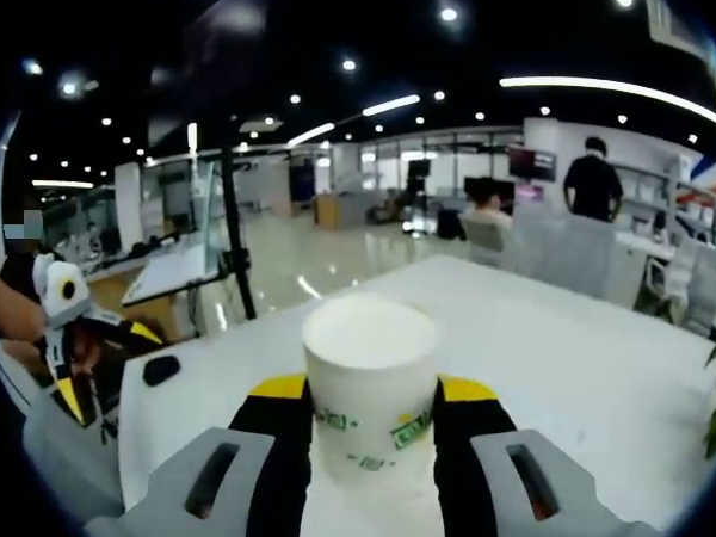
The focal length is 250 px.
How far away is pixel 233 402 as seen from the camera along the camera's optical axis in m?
0.350

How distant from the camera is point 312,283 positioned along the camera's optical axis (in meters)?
3.024

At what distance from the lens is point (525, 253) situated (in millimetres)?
806

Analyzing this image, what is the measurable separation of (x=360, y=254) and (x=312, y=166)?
9.570 feet

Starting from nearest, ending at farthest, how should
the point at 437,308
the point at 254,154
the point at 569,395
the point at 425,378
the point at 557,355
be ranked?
the point at 425,378 → the point at 569,395 → the point at 557,355 → the point at 437,308 → the point at 254,154

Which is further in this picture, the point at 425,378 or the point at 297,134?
the point at 297,134

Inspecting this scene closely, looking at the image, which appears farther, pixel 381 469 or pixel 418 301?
pixel 418 301

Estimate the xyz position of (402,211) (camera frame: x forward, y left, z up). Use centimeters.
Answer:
(563.7, -102.0, 130.0)

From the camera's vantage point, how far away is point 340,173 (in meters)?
5.620

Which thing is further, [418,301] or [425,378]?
[418,301]

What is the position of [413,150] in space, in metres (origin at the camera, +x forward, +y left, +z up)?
(5.433, -1.289, 2.785)

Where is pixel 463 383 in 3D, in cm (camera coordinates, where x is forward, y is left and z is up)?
(9.5, -4.5, -5.0)

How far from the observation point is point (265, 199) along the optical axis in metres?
5.674

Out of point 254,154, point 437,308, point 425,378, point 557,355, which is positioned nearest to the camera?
point 425,378

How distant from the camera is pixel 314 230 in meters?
5.487

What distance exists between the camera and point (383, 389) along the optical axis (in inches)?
2.97

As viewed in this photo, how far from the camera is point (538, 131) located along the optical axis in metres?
3.290

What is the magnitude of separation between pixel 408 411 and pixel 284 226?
622.0 cm

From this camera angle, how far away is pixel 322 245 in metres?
4.511

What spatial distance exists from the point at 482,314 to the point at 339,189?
5.402 m

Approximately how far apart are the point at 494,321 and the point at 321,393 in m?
0.591

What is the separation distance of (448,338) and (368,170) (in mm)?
5719

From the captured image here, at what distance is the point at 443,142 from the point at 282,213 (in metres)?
4.185
